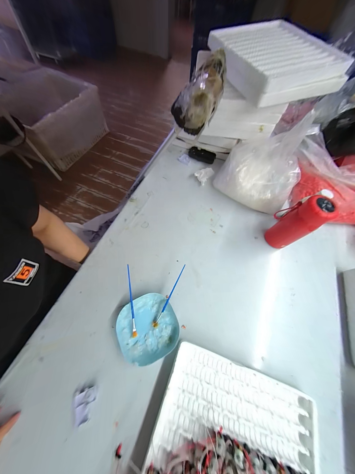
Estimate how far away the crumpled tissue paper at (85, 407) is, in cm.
30.1
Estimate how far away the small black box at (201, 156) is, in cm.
64.0
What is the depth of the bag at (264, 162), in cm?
47.3
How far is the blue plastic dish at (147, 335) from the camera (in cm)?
35.9
